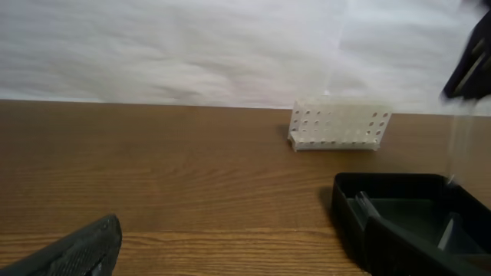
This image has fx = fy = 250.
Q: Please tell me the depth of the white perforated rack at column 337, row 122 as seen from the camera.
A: approx. 46.1 centimetres
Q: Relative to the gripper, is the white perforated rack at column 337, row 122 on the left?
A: nope
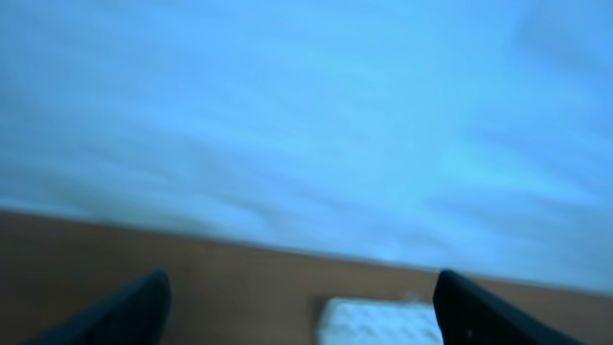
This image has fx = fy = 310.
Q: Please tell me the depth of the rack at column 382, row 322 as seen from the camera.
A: approx. 41.1 centimetres
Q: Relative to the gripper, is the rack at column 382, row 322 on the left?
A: nope
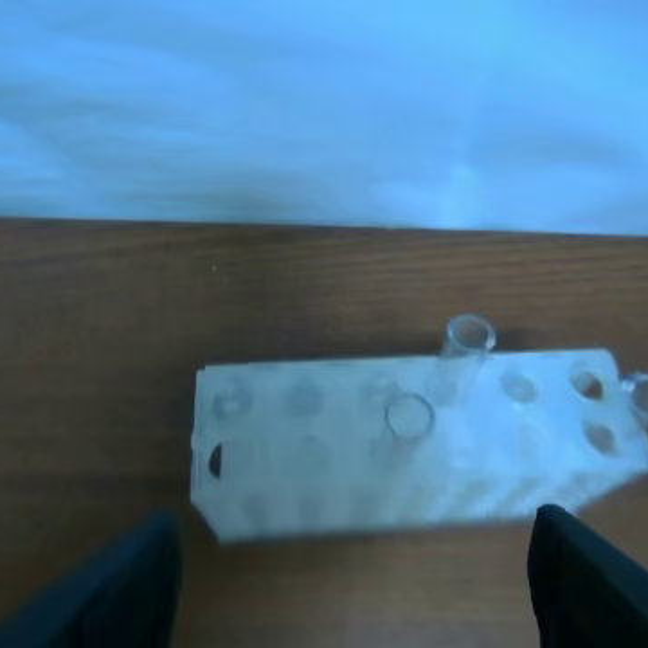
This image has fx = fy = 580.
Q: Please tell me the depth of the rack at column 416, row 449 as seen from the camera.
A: approx. 23.1 centimetres
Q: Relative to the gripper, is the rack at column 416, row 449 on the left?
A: nope
